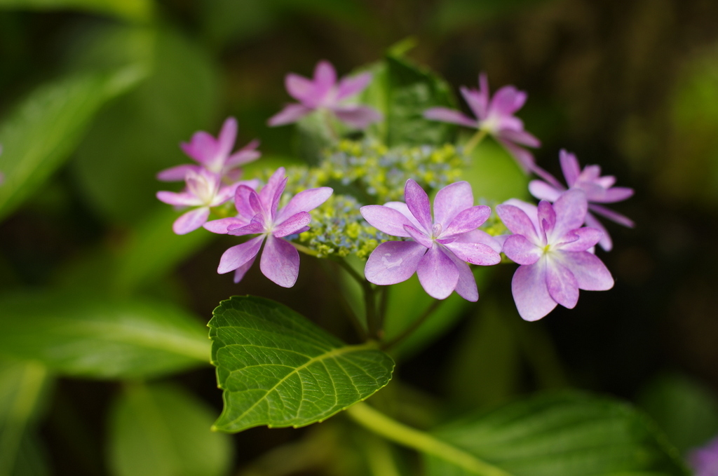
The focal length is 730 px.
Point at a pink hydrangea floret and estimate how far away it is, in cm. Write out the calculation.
Pixel: (432, 240)
Edges: (362, 214), (500, 245)
Size in the image = √((500 - 362)² + (245 - 214)²) = 141 px
Actual size ≈ 3.9 cm
Distance from the camera = focal length · actual size / size in the image = 730 · 3.9 / 141 = 20.2 cm
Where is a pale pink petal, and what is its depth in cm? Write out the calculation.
Pixel: (532, 291)
Edges: (529, 265), (535, 320)
Size in the image = √((535 - 529)² + (320 - 265)²) = 55 px
Actual size ≈ 1.6 cm
Distance from the camera = focal length · actual size / size in the image = 730 · 1.6 / 55 = 21.2 cm
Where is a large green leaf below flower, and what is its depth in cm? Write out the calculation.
Pixel: (287, 366)
Edges: (212, 350), (383, 386)
Size in the image = √((383 - 212)² + (386 - 350)²) = 175 px
Actual size ≈ 4.9 cm
Distance from the camera = focal length · actual size / size in the image = 730 · 4.9 / 175 = 20.4 cm
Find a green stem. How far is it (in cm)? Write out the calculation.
Pixel: (413, 326)
Edges: (384, 350), (443, 301)
Size in the image = √((443 - 384)² + (350 - 301)²) = 77 px
Actual size ≈ 2.6 cm
Distance from the camera = focal length · actual size / size in the image = 730 · 2.6 / 77 = 24.6 cm
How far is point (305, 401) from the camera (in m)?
0.20
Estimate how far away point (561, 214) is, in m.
0.21
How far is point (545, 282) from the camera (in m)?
0.21
